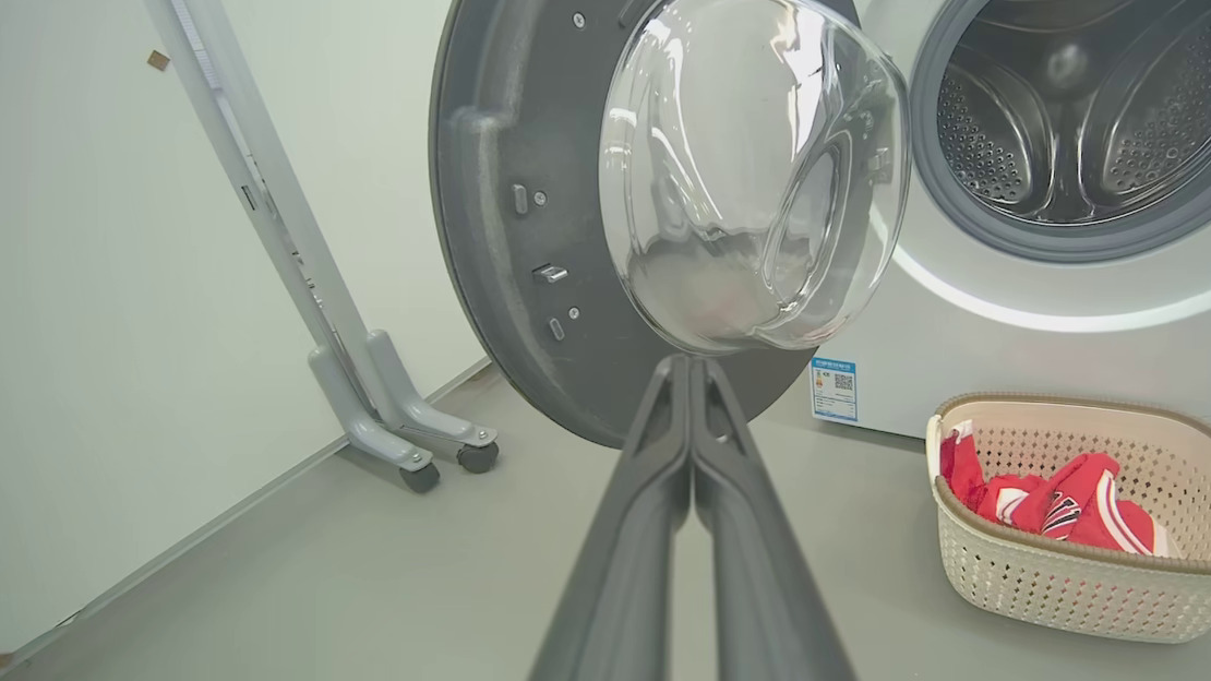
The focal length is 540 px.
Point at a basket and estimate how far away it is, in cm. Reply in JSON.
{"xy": [1070, 586], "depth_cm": 48.1}
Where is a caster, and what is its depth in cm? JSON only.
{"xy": [475, 455], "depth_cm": 76.5}
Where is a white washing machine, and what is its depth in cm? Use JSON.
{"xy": [1124, 35], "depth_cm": 50.2}
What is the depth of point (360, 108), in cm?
79.7
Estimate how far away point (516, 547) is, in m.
0.656
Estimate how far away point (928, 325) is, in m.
0.692
